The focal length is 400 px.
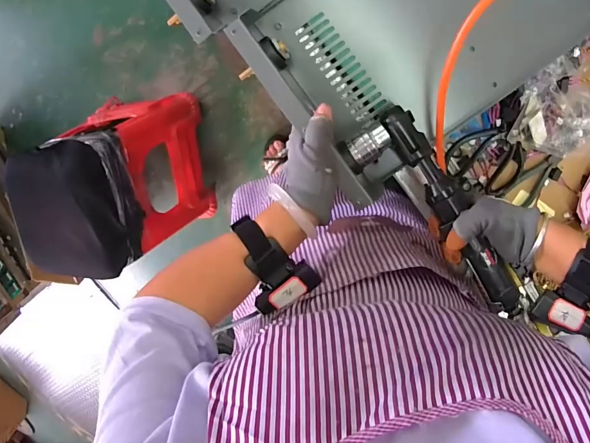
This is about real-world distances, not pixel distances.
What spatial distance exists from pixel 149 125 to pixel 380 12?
71.2 cm

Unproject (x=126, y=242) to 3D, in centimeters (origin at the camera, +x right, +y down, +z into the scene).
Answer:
(-37.0, 5.6, 81.4)

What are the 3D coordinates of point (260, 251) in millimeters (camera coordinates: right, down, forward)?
(-32, 28, 362)

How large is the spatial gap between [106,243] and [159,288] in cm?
51.4

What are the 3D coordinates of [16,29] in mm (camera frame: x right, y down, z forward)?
(-1134, -675, 1129)

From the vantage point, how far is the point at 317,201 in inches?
14.60

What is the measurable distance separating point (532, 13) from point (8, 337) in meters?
2.632

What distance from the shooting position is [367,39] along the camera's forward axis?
0.392 meters

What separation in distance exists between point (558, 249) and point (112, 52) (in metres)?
1.403

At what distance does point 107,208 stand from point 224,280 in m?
0.517

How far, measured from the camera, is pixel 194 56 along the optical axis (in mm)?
1151

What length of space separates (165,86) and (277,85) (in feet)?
3.186

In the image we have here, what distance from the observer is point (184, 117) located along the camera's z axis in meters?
1.090

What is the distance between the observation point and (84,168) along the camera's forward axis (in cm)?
71.4

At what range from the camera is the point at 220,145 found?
50.29 inches

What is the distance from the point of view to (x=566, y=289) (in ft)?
1.054

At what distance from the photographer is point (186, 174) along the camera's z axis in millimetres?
1074

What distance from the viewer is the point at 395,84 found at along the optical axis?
1.334ft
